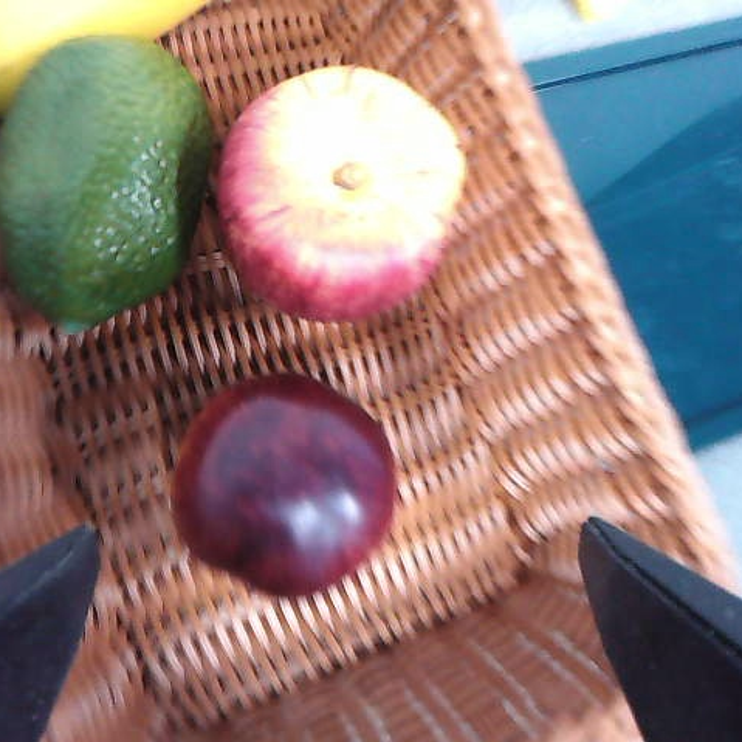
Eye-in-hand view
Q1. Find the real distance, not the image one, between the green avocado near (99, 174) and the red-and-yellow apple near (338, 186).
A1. 6.3 centimetres

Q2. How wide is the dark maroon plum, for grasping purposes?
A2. 5.7 centimetres

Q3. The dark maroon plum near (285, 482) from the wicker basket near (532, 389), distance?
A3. 9.3 centimetres

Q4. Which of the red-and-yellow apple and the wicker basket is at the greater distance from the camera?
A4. the wicker basket

